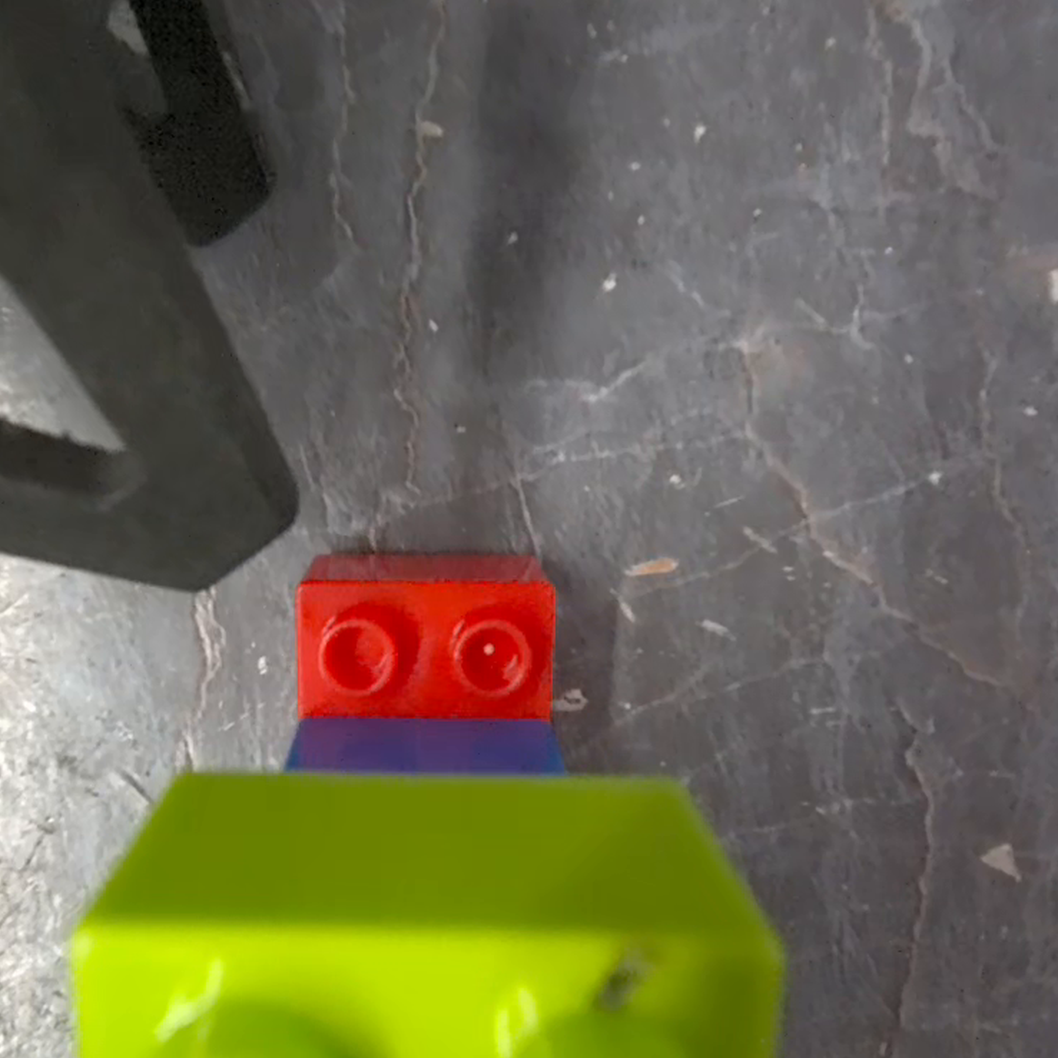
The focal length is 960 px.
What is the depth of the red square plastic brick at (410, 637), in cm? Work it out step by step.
Actual size ≈ 3.2 cm
Opposite edges: (298, 637), (554, 637)
Apparent size = 554 - 298 = 256 px
Depth = focal length * actual size / apparent size = 960 * 3.2 / 256 = 12.0 cm
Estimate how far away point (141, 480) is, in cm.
8.2
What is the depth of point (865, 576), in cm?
13.8
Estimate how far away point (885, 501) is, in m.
0.137
